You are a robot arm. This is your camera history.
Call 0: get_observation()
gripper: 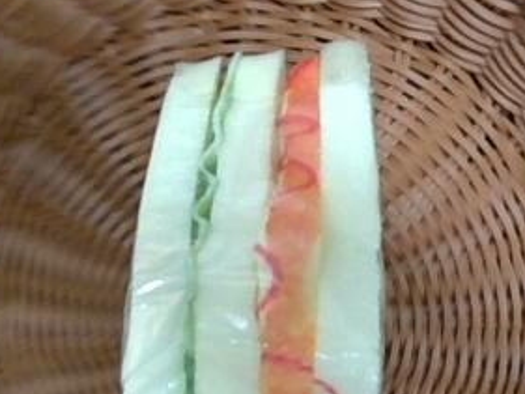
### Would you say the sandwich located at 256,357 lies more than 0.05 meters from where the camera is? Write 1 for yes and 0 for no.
1

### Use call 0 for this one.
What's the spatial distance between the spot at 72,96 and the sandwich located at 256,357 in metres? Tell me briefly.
It's about 0.158 meters.

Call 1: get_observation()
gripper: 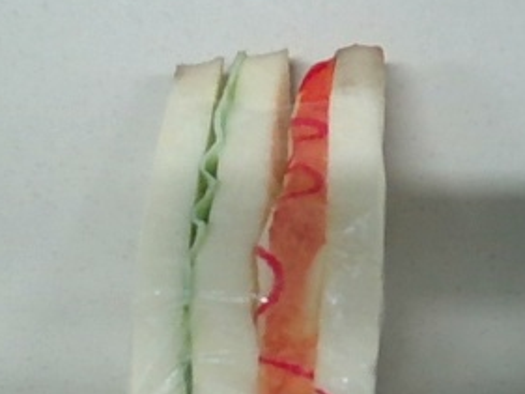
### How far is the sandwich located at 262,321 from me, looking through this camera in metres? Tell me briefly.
The sandwich located at 262,321 sits about 0.131 meters away.

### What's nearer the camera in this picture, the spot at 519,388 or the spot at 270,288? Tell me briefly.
Looks like the spot at 270,288.

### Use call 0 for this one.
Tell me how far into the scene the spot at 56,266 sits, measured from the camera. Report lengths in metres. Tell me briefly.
Depth: 0.268 meters.

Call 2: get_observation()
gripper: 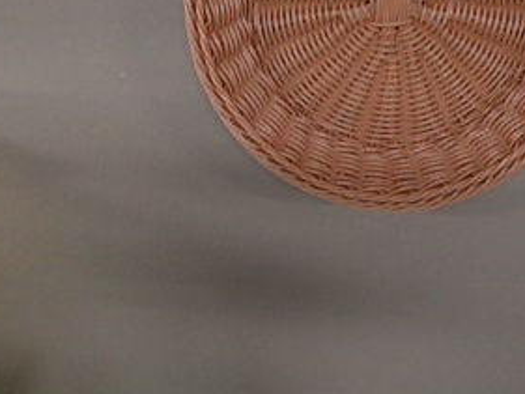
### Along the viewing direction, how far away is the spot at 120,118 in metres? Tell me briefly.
0.612 meters or so.

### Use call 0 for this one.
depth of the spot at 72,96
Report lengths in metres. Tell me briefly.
The camera is 0.258 meters from the spot at 72,96.

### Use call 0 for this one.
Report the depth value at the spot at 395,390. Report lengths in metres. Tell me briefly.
Looks like 0.260 meters.

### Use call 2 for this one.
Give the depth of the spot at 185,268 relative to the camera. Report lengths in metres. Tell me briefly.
Depth: 0.640 meters.

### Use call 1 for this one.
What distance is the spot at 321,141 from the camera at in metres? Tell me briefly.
The depth is 0.155 meters.

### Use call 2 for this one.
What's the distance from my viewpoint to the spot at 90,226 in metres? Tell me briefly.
I'd estimate 0.644 meters.

